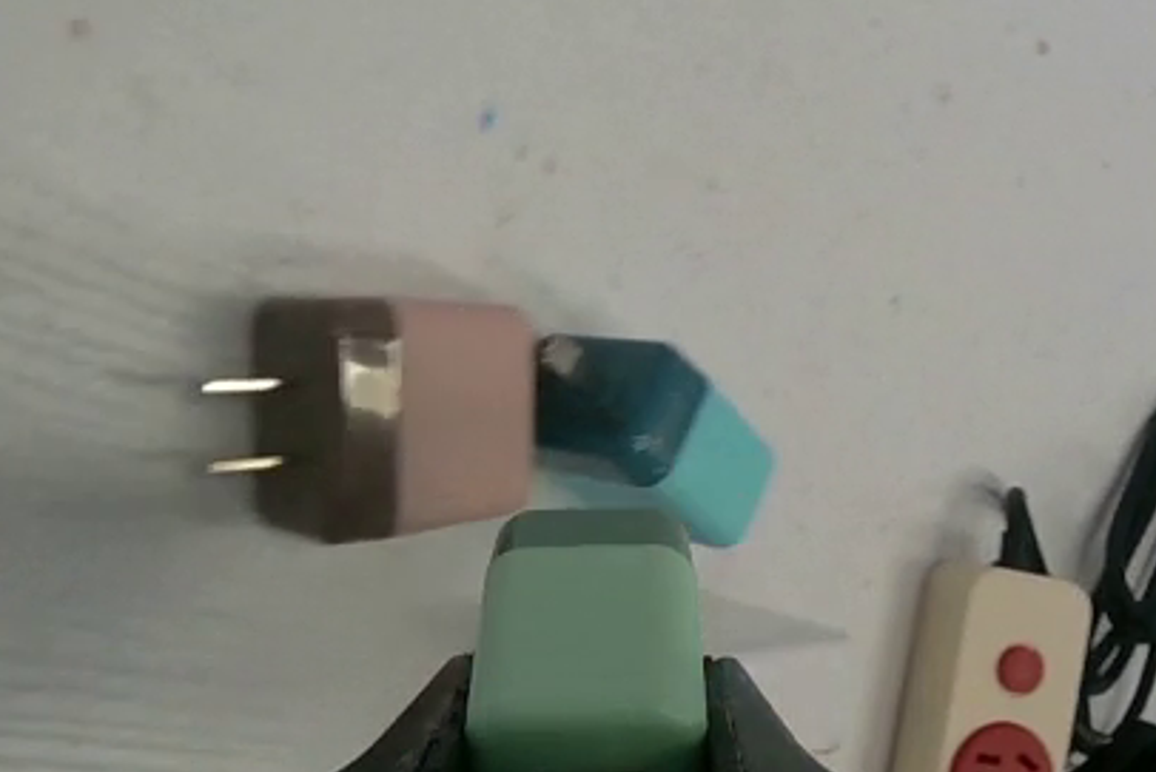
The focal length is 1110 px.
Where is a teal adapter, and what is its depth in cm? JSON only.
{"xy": [585, 730], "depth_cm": 11.4}
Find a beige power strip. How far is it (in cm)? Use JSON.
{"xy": [1003, 633], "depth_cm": 35.1}
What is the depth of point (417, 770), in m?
0.101
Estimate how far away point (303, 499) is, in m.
0.187
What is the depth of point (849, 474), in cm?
33.2
